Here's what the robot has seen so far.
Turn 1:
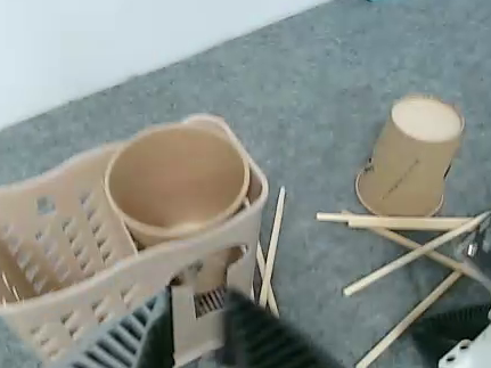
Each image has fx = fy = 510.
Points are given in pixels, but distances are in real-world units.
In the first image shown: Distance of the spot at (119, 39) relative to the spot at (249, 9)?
15.7 cm
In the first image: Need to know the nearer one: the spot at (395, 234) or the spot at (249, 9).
the spot at (395, 234)
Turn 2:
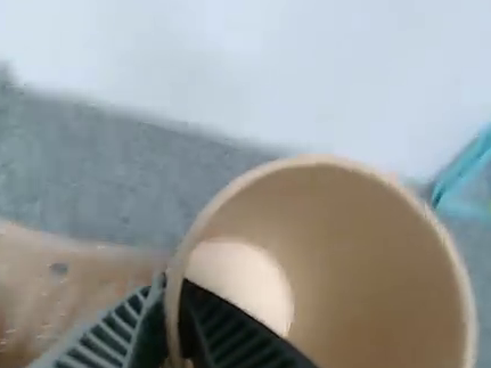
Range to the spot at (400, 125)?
57.2 cm
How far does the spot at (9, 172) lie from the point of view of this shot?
37.5 cm
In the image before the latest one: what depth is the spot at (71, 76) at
54.0 cm
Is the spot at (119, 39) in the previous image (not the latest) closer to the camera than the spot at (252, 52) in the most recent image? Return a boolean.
false
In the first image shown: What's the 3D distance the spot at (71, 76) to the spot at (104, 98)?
4.3 cm
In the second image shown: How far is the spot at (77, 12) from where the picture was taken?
42.0 cm
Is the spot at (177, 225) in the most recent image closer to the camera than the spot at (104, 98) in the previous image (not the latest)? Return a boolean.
true
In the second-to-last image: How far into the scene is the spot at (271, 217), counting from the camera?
44.2 cm
